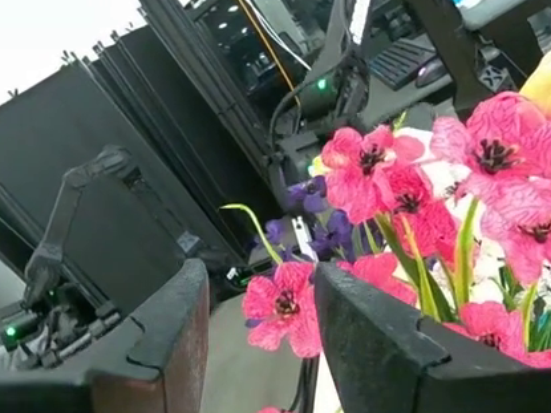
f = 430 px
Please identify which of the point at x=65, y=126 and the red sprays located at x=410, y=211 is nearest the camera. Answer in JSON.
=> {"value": "red sprays located at x=410, y=211"}
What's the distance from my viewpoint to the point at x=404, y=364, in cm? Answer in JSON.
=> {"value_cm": 7}
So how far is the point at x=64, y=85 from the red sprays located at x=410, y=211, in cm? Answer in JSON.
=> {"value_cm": 279}
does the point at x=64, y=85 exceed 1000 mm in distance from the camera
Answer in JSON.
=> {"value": true}
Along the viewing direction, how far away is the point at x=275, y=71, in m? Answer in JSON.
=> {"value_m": 3.75}
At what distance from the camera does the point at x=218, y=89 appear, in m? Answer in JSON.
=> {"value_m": 0.73}
